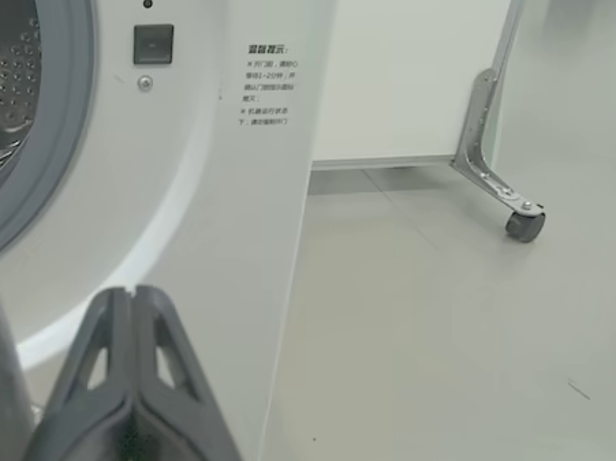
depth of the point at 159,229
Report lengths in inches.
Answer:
about 15.6 inches
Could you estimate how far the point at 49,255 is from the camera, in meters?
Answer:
about 0.394 meters
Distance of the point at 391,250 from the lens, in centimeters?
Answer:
about 112.5 centimeters
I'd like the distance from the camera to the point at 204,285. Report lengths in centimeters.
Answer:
about 42.2 centimeters
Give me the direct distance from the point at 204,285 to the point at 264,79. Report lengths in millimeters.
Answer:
about 137 millimeters
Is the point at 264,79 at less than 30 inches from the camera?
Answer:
yes
